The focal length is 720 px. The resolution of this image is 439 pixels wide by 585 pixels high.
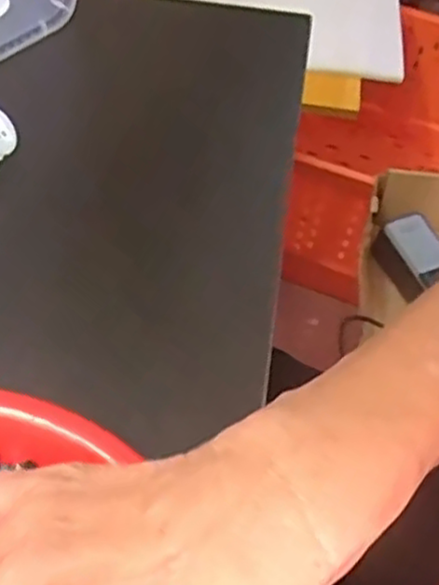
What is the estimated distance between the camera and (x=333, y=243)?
45.15 inches

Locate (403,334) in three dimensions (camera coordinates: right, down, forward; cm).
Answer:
(6.2, 1.4, 25.1)

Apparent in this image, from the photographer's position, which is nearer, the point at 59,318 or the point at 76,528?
the point at 76,528

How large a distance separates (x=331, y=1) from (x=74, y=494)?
79.8cm

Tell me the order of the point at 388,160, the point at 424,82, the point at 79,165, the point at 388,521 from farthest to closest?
the point at 388,160, the point at 424,82, the point at 79,165, the point at 388,521

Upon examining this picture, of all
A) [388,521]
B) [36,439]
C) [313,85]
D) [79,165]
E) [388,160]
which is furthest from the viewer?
[388,160]

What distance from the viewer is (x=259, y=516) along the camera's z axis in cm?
20.3

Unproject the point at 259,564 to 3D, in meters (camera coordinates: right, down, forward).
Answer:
(0.011, 0.074, 0.200)

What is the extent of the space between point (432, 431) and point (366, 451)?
2.7 centimetres

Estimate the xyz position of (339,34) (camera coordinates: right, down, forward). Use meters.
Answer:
(0.141, -0.305, 0.852)

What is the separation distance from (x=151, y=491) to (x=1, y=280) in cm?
39.4

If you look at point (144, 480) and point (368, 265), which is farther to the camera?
point (368, 265)

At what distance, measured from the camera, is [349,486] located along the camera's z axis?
0.212 m

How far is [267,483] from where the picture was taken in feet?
0.681

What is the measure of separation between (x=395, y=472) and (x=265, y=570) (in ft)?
0.165

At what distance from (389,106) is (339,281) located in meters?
0.389

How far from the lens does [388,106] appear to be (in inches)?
53.89

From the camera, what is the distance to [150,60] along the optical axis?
475mm

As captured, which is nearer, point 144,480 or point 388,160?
point 144,480

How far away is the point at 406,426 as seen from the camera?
0.226 m

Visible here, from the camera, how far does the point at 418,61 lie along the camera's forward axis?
127.0 cm

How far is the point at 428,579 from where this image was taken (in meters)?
0.562

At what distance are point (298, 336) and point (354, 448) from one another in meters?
1.051
